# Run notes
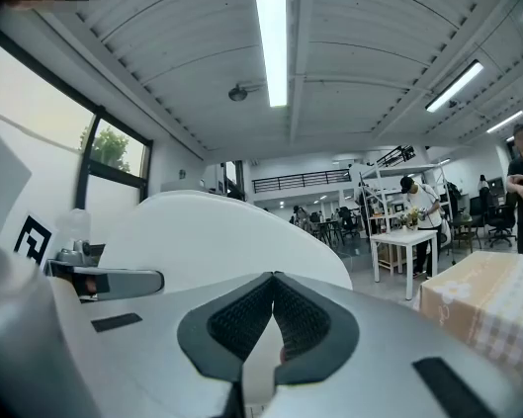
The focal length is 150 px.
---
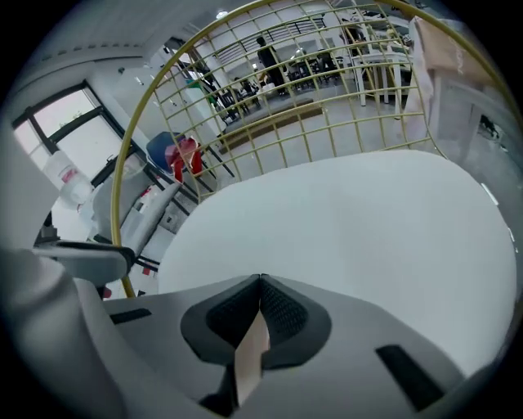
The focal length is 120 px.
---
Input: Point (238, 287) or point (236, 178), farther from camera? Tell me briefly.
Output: That would be point (236, 178).
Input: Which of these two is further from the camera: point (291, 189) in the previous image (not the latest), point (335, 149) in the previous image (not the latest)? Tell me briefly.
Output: Point (291, 189) in the previous image (not the latest), I'd say.
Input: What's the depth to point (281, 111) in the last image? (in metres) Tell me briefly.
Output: About 1.67 metres from the camera.
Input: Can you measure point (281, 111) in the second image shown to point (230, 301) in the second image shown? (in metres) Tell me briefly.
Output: I'd say 2.39 metres.
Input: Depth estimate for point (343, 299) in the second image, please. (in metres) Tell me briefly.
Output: It's about 0.06 metres away.
